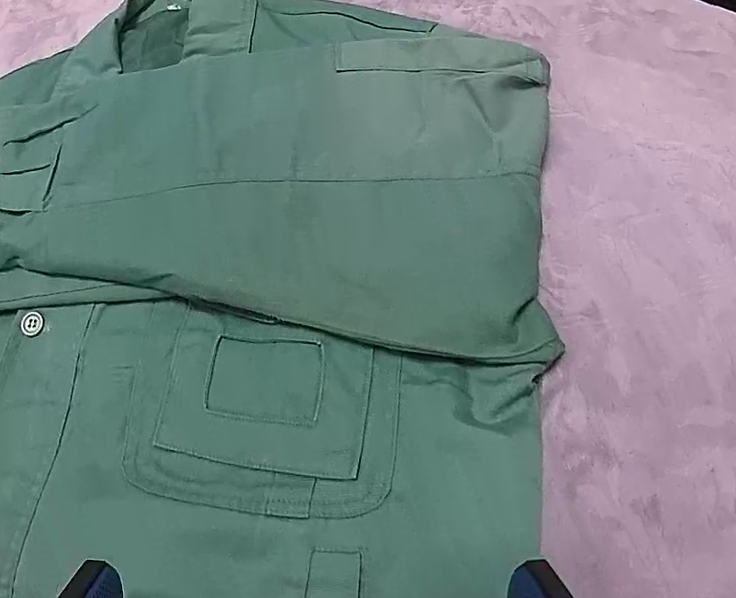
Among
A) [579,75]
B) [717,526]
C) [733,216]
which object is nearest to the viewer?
[717,526]

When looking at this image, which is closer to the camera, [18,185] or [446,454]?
[446,454]

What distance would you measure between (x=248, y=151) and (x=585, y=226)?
7.47 inches

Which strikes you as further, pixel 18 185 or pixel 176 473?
pixel 18 185

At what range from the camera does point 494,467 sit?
0.731ft

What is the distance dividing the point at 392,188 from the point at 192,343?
13.2 cm

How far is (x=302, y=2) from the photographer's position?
1.172ft

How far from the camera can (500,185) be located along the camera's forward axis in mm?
282

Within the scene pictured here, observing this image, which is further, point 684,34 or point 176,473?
point 684,34

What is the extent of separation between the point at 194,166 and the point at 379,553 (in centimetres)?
23.4

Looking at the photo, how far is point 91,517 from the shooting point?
22.3 cm

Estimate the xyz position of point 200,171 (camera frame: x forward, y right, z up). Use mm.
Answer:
(303, -94, 77)

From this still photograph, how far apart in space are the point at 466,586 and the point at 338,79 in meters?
0.288

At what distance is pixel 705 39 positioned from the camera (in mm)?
321

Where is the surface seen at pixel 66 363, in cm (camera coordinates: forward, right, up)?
(26.6, -16.5, -2.9)

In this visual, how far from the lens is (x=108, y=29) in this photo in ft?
1.186

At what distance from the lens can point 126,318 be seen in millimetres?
277

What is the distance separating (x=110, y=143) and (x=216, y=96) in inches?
2.98

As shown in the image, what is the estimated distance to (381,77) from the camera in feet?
1.050

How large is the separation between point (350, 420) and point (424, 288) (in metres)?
0.072

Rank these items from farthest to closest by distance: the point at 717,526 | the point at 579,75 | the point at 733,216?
1. the point at 579,75
2. the point at 733,216
3. the point at 717,526

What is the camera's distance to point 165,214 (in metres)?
0.294

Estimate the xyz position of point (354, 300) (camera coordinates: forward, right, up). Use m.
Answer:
(0.265, -0.007, -0.001)
